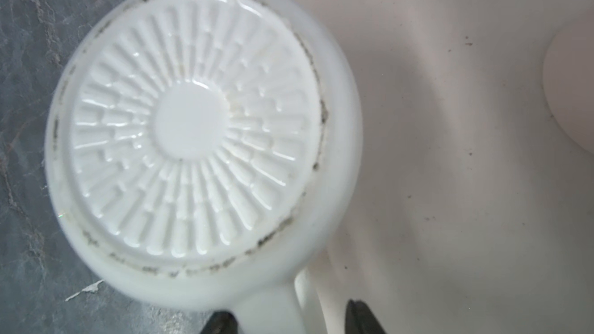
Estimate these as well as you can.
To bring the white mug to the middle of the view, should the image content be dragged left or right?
right
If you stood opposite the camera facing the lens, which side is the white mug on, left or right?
right
